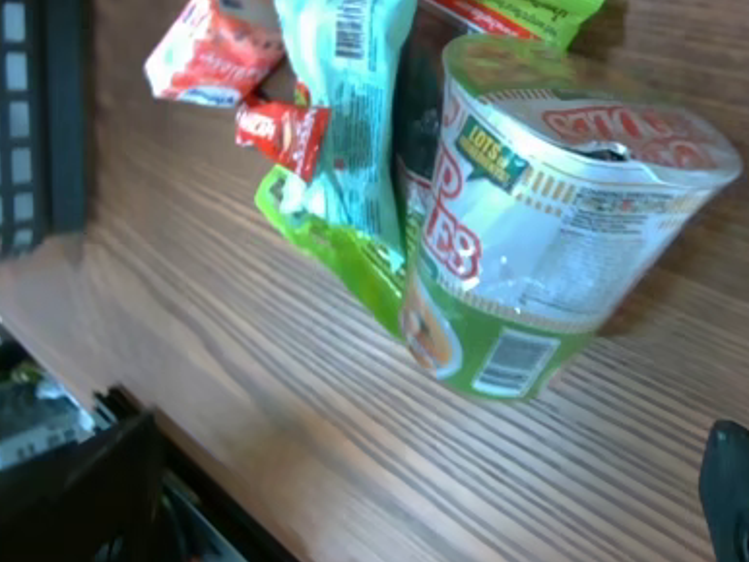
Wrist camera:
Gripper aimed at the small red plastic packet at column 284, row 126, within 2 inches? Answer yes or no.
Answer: No
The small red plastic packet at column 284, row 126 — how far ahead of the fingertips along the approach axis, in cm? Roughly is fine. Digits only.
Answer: 22
